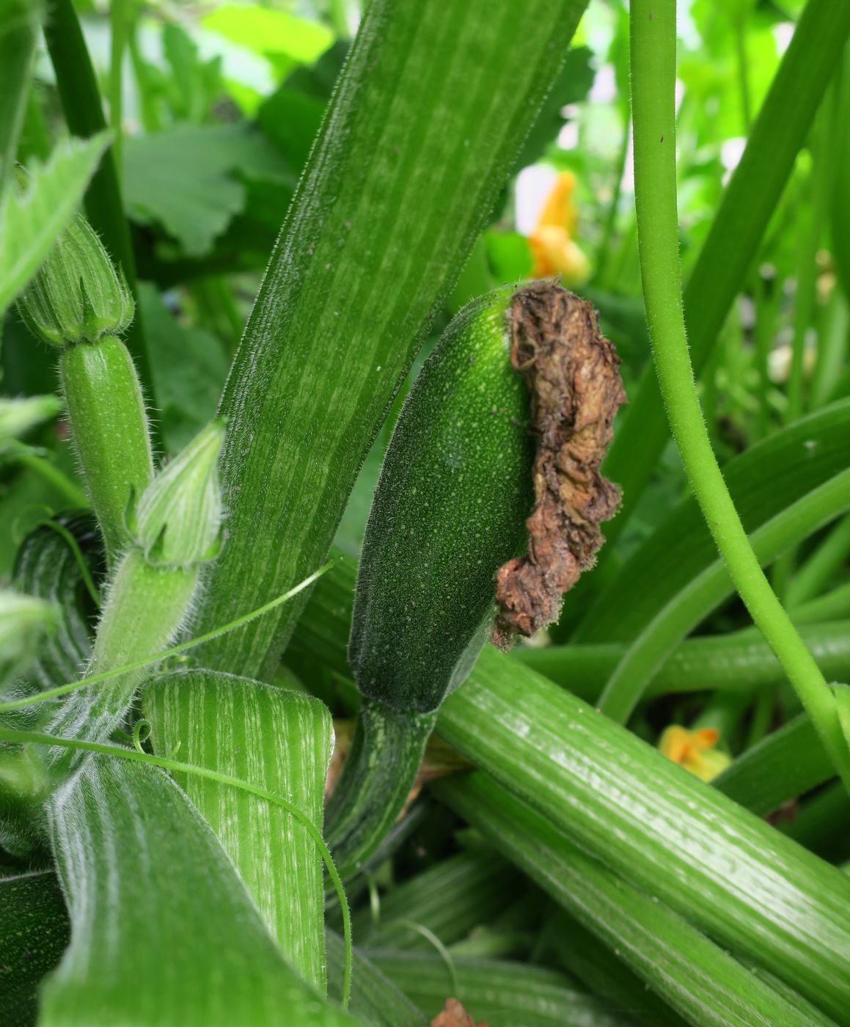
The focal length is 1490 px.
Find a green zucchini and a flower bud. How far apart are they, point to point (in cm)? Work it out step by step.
Green zucchini: pixel (463, 529), depth ≈ 35.5 cm
Flower bud: pixel (182, 505), depth ≈ 31.7 cm
Offset across the image ≈ 6.1 cm
Depth offset = 35.5 - 31.7 = 3.8 cm
Distance = √(offset across the image² + depth offset²) = √(6.1² + 3.8²) = 7.2 cm
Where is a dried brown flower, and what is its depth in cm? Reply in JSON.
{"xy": [562, 451], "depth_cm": 33.5}
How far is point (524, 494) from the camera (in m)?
0.35
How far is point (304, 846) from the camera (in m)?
0.36
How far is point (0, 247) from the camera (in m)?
0.27
